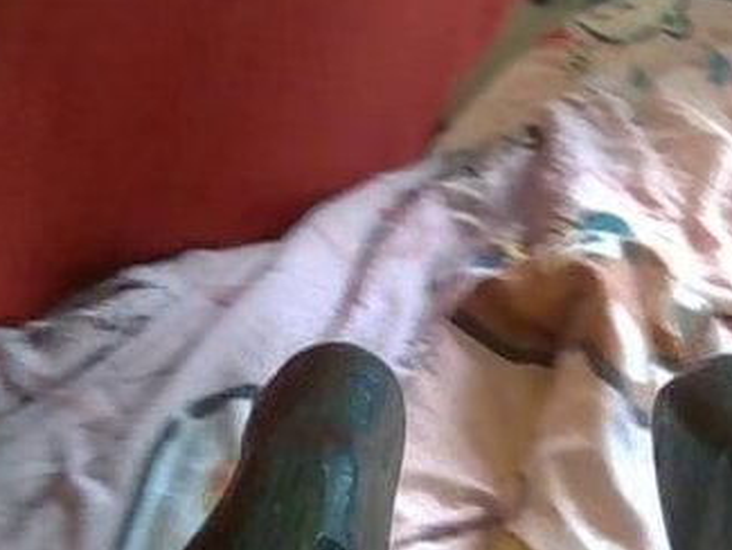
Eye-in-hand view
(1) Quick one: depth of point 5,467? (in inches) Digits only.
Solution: 16
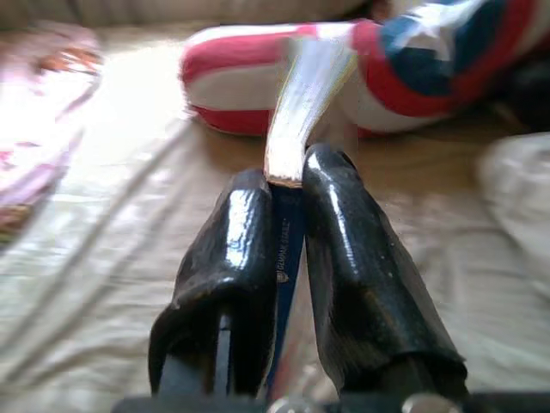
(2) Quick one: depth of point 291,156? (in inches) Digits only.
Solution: 3
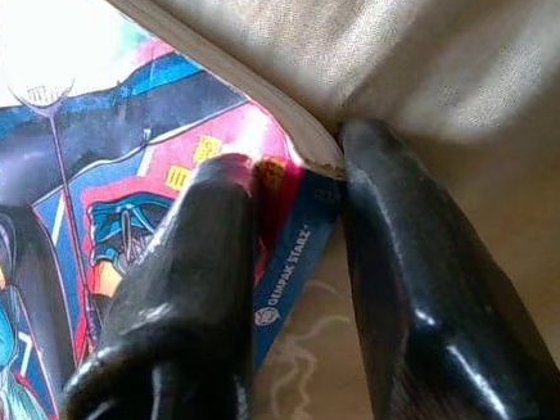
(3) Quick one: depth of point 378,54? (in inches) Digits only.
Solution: 4
